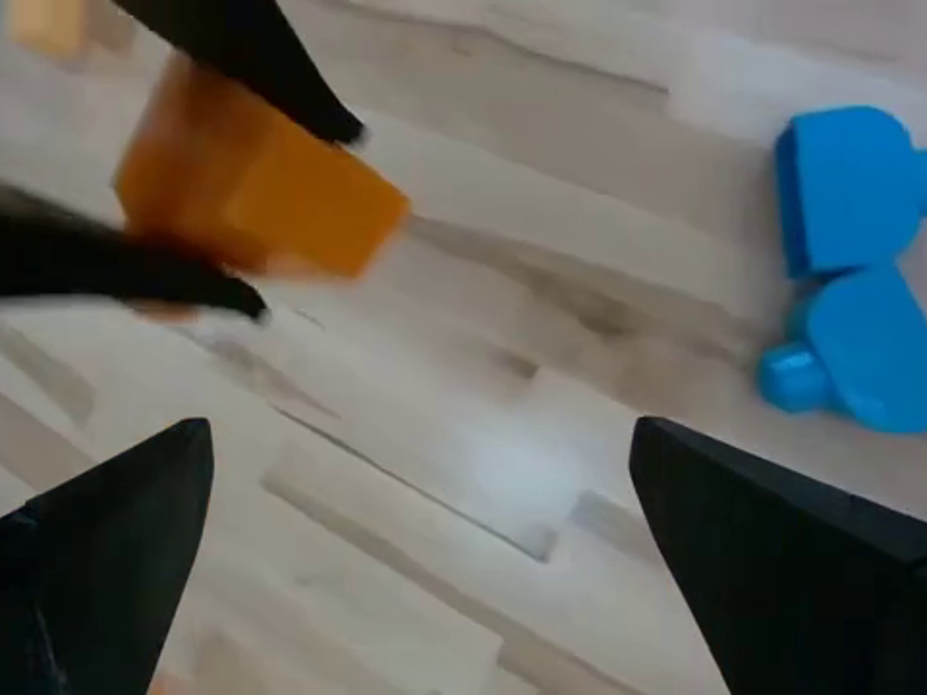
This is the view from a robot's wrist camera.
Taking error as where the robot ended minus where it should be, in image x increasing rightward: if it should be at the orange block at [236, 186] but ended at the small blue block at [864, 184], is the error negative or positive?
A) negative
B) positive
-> B) positive
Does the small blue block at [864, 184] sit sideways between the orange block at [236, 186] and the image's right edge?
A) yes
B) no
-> A) yes
